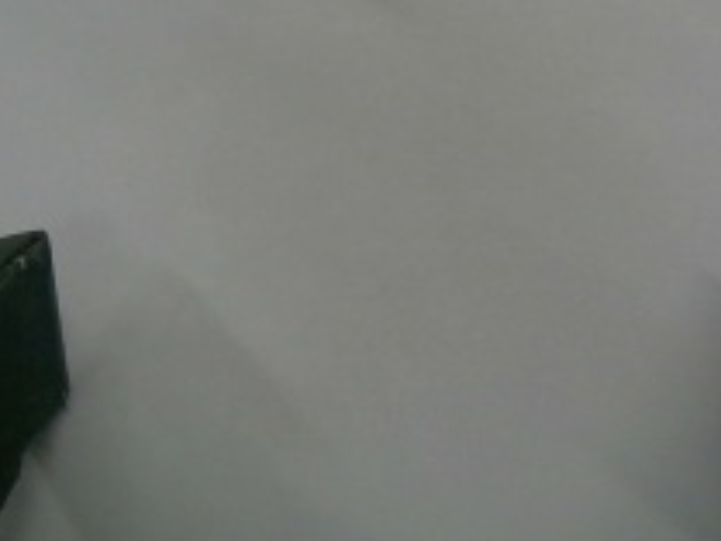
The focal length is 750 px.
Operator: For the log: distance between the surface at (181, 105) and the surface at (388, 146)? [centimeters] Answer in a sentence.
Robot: A string stretched from the surface at (181, 105) to the surface at (388, 146) would measure 3.4 cm.
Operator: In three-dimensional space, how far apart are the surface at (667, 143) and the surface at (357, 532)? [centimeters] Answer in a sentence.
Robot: The Euclidean distance from the surface at (667, 143) to the surface at (357, 532) measures 7.3 cm.
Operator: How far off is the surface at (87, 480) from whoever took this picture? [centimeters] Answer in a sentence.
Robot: The estimated depth of the surface at (87, 480) from the camera is 9.6 cm.
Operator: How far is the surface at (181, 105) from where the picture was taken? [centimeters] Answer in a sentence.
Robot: Seen from the camera, the surface at (181, 105) lies at a depth of 11.8 cm.
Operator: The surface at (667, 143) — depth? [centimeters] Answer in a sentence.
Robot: The camera is separated from the surface at (667, 143) by 11.4 cm.
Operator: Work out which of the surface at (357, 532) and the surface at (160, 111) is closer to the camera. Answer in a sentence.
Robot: Of the surface at (357, 532) and the surface at (160, 111), the one in front from the camera's view is the surface at (357, 532).
